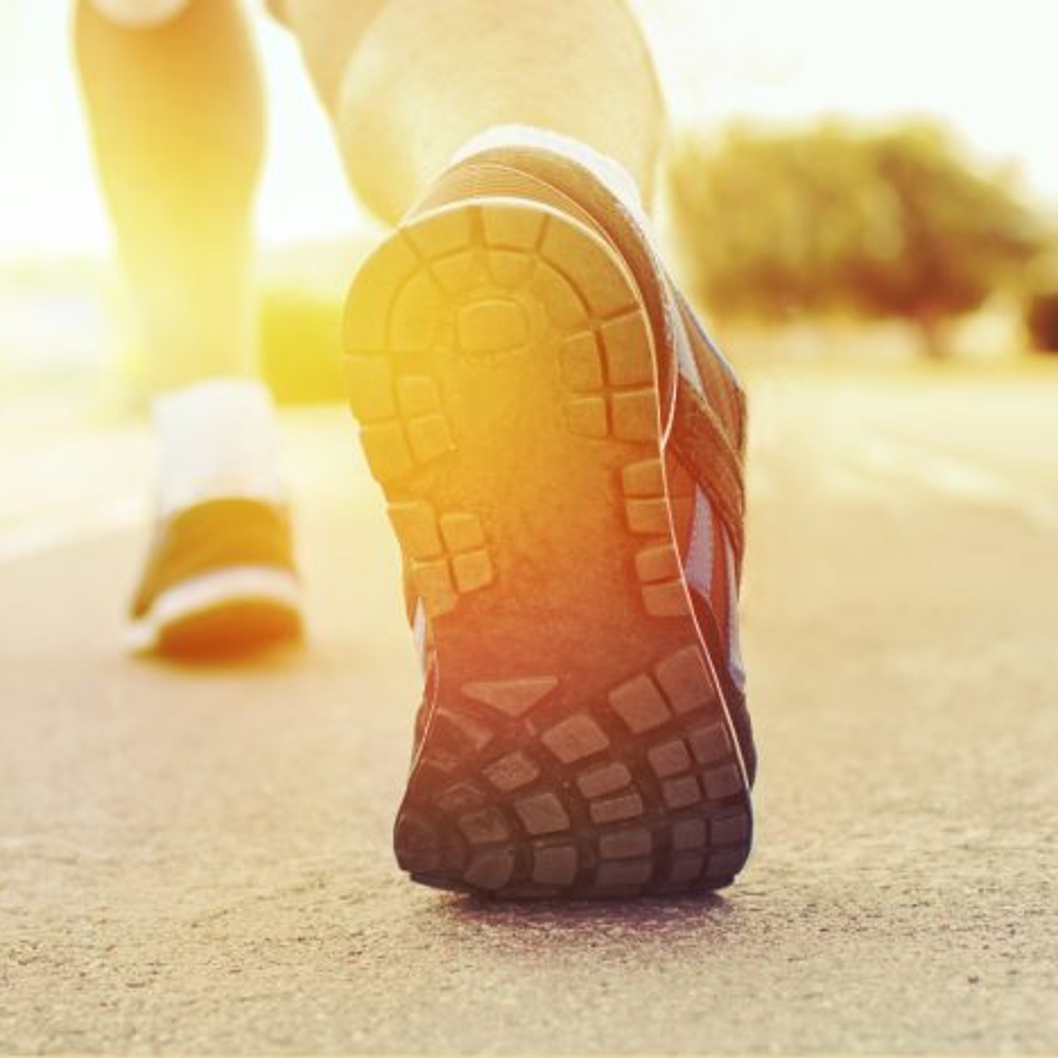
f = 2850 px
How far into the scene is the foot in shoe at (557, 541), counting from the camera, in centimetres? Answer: It's 94.5 cm away.
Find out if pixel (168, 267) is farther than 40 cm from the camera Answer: Yes
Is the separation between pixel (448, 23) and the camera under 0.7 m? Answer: No
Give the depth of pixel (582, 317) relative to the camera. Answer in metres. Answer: I'd say 0.944 m.
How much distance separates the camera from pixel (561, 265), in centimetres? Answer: 94.4 cm or so.
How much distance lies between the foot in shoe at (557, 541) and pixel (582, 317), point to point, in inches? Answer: About 2.9 in.
